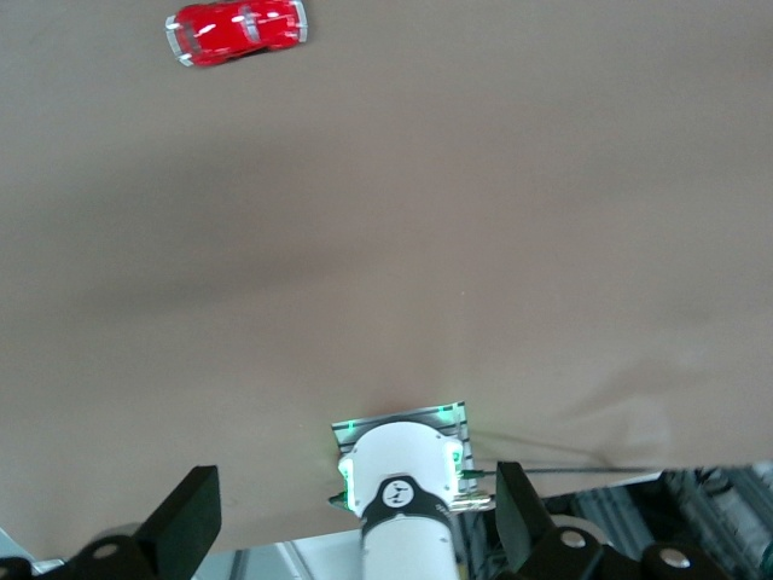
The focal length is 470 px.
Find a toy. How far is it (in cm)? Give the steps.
Location: (208, 35)
Opposite edges: (168, 39), (306, 22)
Size in pixels = √((306 − 168)² + (39 − 22)²) = 139 px
Real size ≈ 12.2 cm
Distance from the camera = focal length × real size ÷ size in pixels = 470 × 12.2 ÷ 139 = 41.3 cm
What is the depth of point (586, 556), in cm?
9.8
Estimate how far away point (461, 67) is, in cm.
44.1
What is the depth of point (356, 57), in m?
0.432
